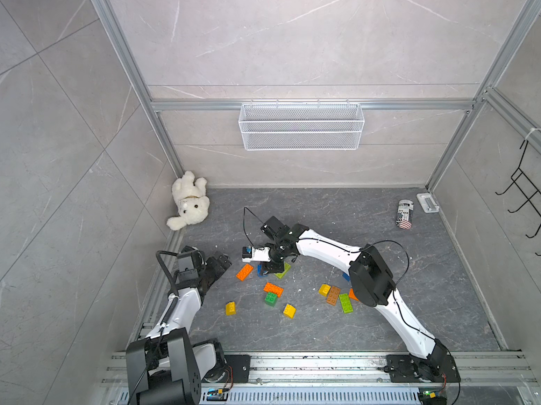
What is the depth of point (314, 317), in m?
0.85
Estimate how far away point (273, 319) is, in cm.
84.7
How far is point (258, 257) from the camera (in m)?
0.83
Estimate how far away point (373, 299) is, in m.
0.59
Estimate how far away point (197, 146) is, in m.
1.10
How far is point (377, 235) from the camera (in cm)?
106.1
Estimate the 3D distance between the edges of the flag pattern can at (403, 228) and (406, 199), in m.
0.15
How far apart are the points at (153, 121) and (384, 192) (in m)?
1.02
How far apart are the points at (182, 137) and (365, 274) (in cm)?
91.7
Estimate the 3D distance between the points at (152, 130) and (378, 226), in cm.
99.2
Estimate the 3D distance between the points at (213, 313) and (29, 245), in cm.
50.9
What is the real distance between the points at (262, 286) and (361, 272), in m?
0.45
